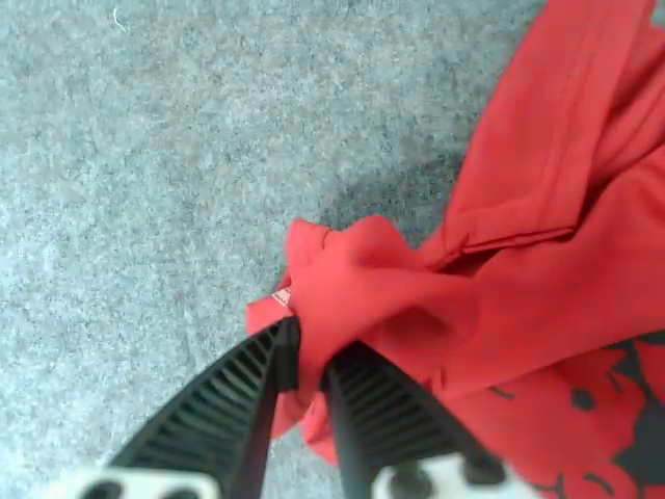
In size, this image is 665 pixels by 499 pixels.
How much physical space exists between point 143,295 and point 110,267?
2.3 cm

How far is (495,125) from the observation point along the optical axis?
16.3 centimetres

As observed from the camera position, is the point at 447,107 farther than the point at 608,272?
Yes

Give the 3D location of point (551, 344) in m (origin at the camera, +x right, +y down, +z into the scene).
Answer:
(0.074, 0.032, 0.158)

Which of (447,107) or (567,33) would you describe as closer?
(567,33)

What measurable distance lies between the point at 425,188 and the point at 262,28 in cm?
10.9

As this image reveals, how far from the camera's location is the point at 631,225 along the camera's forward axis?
15.4cm

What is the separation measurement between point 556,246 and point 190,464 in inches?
5.20

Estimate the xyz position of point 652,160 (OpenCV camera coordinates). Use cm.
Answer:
(10.7, -3.0, 15.7)

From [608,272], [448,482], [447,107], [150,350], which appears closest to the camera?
[448,482]

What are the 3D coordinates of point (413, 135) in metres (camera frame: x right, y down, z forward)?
(0.036, -0.050, 0.204)

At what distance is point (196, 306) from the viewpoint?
0.223m

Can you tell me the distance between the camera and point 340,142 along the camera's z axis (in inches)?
8.30

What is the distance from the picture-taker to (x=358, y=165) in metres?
0.208

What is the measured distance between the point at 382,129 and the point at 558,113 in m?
0.072

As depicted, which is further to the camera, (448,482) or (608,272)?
(608,272)

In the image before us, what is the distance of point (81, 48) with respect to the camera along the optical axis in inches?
9.56

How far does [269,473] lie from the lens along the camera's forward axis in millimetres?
211

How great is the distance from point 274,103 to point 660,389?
0.189 meters

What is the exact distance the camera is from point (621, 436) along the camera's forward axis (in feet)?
0.514

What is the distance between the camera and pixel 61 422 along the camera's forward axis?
23.7 cm

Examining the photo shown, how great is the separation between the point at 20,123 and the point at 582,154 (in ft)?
0.880

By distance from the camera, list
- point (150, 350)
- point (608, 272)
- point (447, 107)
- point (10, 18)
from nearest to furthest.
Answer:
point (608, 272)
point (447, 107)
point (150, 350)
point (10, 18)
